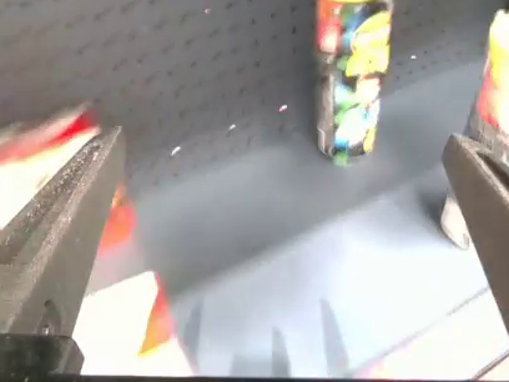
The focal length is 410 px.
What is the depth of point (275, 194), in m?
0.48
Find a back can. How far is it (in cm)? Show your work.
Position in the image: (354, 64)
Edge pixels: (318, 66), (387, 66)
Apparent size = 387 - 318 = 69 px
Real size ≈ 7.2 cm
Depth = focal length * real size / apparent size = 410 * 7.2 / 69 = 42.8 cm
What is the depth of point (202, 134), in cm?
47.9
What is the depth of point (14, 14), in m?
0.33
